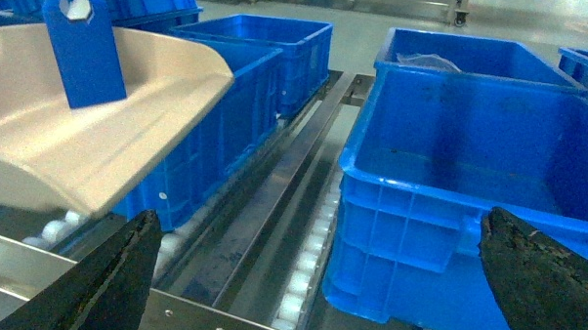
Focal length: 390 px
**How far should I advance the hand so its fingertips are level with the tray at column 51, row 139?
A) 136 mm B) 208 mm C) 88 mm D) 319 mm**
B

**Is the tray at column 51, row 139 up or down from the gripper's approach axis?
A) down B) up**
A

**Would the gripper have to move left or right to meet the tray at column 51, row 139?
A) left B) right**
A

